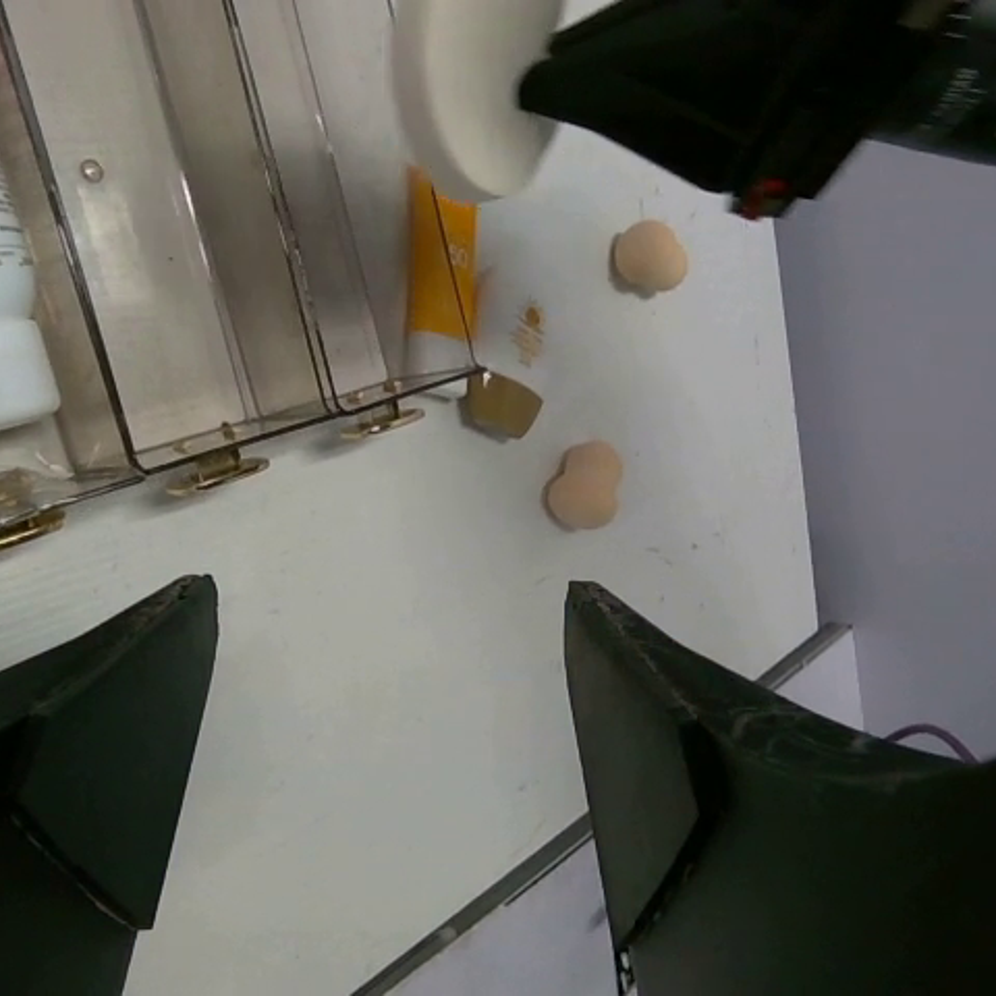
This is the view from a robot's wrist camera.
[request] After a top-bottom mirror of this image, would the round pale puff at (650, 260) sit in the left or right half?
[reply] right
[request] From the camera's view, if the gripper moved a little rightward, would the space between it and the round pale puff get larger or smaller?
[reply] smaller
